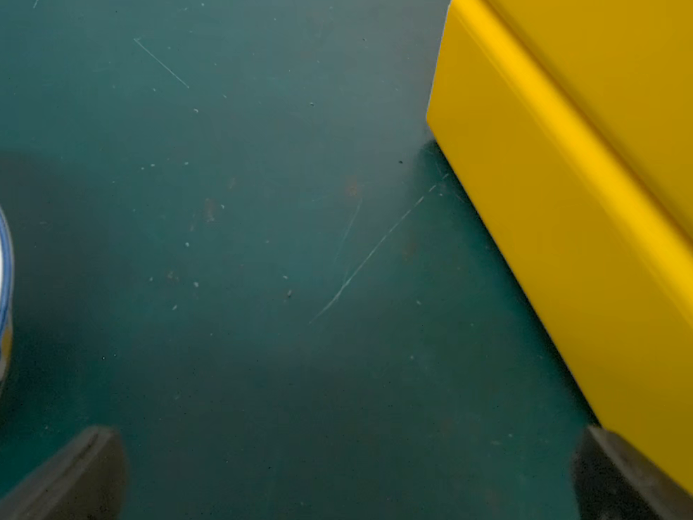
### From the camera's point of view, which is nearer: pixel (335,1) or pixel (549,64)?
Pixel (549,64).

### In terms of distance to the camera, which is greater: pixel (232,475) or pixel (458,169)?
Pixel (458,169).

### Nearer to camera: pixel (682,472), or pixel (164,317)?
Pixel (682,472).

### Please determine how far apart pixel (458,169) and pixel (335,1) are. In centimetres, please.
Roughly 14.5 cm.

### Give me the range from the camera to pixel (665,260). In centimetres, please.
Roughly 11.4 cm.

